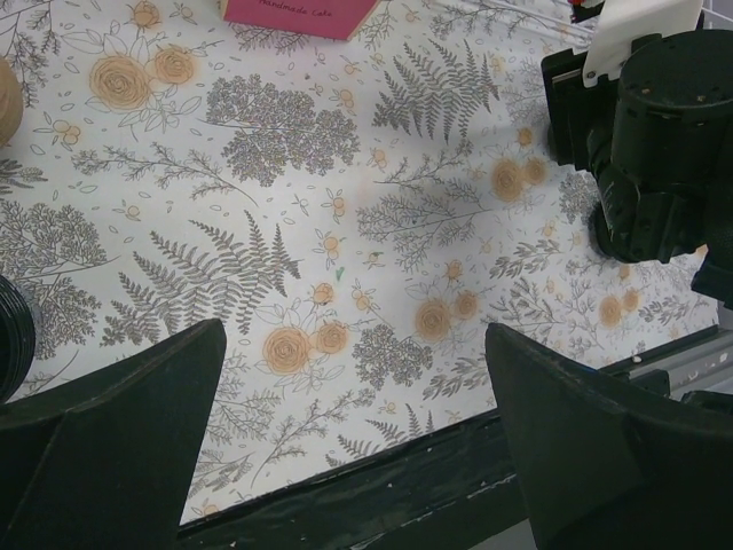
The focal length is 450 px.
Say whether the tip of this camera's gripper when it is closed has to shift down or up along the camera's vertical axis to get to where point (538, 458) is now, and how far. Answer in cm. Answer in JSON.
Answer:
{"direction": "down", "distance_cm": 2.4}

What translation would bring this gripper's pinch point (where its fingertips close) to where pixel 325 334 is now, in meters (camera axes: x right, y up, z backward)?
(-0.026, -0.030, -0.244)

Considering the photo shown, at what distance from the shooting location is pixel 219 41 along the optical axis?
1.159 ft

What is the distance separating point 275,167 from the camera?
37.3 cm

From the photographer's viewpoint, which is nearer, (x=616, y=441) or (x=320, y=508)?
(x=616, y=441)

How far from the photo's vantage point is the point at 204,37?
0.348 metres

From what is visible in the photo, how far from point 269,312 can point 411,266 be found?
142 mm

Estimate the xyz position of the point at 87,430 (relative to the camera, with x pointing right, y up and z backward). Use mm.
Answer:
(-46, -26, -75)

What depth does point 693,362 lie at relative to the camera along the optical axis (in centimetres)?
62.2

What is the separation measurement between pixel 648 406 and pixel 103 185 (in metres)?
0.349

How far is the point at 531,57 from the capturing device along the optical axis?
0.490 meters

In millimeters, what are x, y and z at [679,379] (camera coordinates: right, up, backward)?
(443, -138, -610)

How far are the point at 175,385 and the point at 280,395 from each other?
0.275 metres

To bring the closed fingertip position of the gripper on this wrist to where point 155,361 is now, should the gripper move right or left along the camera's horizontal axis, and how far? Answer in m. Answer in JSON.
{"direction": "left", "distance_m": 0.046}

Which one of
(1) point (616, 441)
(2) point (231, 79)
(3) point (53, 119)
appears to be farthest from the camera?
(2) point (231, 79)

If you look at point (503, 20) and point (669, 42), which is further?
point (503, 20)

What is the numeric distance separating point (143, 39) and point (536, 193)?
0.402m

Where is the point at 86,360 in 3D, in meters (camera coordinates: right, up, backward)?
(-0.193, -0.058, -0.317)

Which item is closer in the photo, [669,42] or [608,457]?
[608,457]

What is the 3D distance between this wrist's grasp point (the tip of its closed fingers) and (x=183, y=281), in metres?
0.236

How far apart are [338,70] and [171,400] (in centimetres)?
35.9

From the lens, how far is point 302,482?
386mm

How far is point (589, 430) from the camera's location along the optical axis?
8.2 centimetres

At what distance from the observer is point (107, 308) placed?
32.2 cm

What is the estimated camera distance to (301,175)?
38.2cm

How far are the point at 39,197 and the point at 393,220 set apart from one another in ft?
0.908

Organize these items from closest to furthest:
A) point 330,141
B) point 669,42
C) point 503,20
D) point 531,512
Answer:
point 531,512
point 669,42
point 330,141
point 503,20
